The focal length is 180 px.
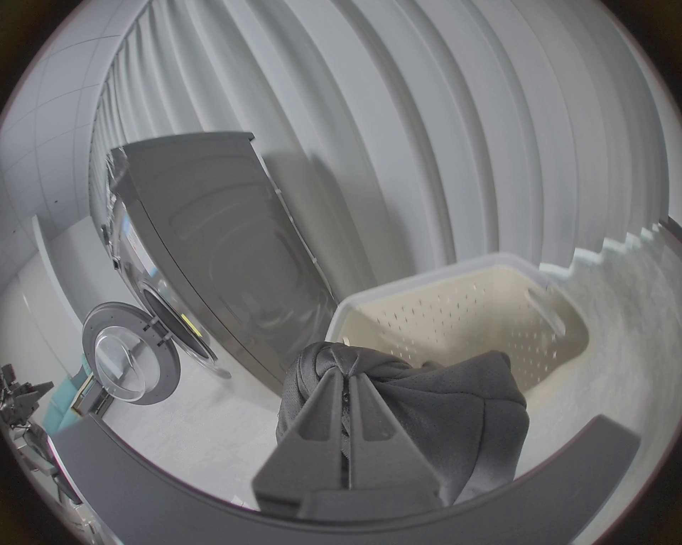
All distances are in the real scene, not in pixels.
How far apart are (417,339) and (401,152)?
0.545 m

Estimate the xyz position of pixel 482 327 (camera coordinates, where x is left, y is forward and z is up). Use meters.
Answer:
(-0.344, 0.373, -0.135)

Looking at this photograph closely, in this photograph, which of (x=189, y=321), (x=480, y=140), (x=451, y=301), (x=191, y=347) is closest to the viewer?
(x=189, y=321)

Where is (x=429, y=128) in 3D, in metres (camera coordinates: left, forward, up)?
(-0.273, 0.448, 0.445)

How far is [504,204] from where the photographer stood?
485mm

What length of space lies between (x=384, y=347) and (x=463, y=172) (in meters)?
0.571

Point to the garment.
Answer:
(427,418)

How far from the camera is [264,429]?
0.518 metres

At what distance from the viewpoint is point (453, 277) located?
0.336 m

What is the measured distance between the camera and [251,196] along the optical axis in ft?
1.389

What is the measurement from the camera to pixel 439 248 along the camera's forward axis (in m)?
0.618

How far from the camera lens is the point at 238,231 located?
0.376 meters

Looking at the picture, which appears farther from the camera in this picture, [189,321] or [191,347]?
[191,347]

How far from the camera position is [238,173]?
0.395 m

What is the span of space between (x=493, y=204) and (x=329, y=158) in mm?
573

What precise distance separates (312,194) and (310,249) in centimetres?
21.3

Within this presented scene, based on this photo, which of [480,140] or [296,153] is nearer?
[480,140]

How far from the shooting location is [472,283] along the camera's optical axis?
12.95 inches
